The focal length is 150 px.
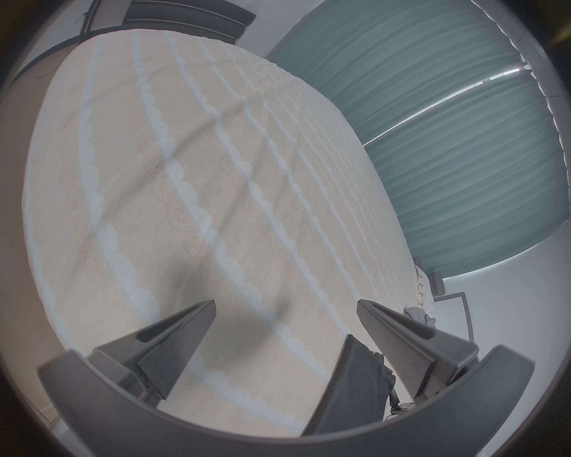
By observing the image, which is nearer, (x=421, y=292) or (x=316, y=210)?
(x=316, y=210)

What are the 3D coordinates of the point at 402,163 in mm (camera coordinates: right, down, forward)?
(1072, -597, 1130)

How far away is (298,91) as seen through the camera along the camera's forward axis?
454mm

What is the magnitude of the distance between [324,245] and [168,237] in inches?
8.11

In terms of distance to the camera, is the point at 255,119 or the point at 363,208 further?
the point at 363,208

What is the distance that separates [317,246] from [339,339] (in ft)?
0.494

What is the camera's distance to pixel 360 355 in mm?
197

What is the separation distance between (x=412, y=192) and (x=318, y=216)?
1504mm

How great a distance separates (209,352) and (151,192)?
5.54 inches

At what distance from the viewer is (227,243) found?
139mm

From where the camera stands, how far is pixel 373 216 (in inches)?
19.77

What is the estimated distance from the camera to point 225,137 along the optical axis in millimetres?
170

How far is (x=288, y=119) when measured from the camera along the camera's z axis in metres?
0.302

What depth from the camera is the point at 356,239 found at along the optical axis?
0.331 metres

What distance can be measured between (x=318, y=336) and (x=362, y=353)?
0.120 meters

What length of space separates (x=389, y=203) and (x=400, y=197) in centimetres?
48.7

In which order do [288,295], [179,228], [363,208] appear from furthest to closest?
[363,208] > [288,295] > [179,228]

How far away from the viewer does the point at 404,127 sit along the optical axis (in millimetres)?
980

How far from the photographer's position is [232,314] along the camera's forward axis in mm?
120

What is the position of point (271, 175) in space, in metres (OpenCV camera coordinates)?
(-0.018, -0.073, 0.205)

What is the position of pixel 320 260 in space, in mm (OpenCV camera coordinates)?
(53, 47, 222)

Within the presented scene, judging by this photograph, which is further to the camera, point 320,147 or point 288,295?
point 320,147

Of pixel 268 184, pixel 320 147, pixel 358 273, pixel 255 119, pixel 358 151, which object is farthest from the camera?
pixel 358 151
